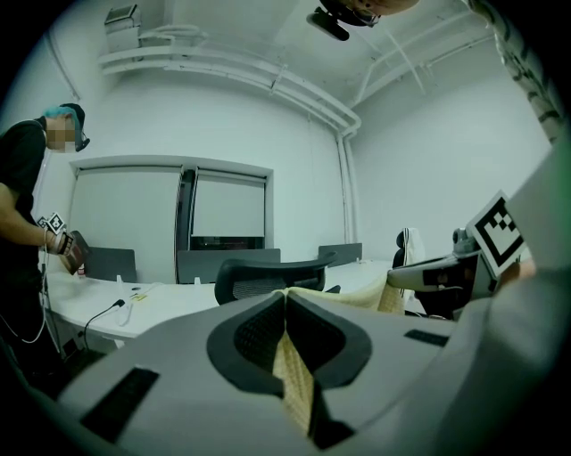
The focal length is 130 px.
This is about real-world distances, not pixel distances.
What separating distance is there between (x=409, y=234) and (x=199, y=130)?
1964 millimetres

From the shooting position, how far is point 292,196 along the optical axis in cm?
133.9

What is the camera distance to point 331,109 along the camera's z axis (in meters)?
1.631

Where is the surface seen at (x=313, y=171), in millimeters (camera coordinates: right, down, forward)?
(339, -674, 1512)

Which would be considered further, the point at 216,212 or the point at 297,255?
the point at 297,255

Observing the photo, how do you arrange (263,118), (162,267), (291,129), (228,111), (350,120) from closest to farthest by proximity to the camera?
1. (162,267)
2. (228,111)
3. (263,118)
4. (291,129)
5. (350,120)

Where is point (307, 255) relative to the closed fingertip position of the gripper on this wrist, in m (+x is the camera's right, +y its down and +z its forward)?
(0.225, 0.231, 1.268)

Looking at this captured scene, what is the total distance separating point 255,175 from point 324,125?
4.678 ft

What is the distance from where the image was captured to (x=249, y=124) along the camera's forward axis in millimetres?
1166

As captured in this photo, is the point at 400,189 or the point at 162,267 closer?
the point at 162,267

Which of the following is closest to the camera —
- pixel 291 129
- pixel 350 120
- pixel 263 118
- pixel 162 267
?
pixel 162 267

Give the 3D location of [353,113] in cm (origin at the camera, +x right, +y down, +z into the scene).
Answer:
(92.9, -155.3, 137.8)

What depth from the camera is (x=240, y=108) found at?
112.4cm

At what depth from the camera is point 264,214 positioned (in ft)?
4.540

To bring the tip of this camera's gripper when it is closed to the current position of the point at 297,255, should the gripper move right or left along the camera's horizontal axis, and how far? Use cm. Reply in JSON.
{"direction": "right", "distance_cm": 11.7}

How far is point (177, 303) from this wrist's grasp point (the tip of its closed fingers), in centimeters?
79.1

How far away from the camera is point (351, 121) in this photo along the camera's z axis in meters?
1.689

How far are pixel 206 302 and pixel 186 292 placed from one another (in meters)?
0.222

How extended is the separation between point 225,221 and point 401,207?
198.1 centimetres

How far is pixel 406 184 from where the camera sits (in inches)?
49.69

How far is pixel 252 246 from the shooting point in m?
1.327

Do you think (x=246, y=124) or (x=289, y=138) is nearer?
(x=246, y=124)

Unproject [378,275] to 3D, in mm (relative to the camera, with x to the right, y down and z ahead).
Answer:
(781, 399, 959)

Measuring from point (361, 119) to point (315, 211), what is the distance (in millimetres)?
1843

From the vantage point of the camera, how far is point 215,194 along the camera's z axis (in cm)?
115.7

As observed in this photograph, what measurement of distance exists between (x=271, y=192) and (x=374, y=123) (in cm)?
195.5

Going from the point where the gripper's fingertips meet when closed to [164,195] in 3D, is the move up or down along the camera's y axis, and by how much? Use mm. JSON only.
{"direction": "up", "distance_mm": 329}
